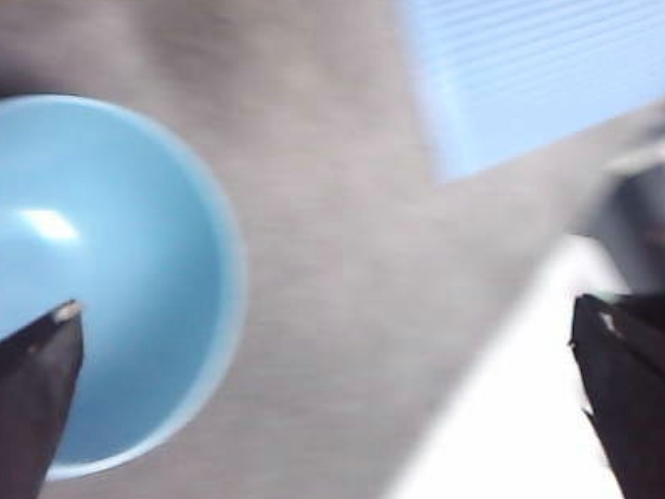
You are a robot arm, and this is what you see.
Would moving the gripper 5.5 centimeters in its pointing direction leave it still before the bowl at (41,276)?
yes
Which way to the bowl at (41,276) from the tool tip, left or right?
Left, judging by the image.
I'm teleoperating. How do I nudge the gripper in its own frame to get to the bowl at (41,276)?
Shift 10.7 centimeters to the left, 7.0 centimeters down and 13.4 centimeters forward.
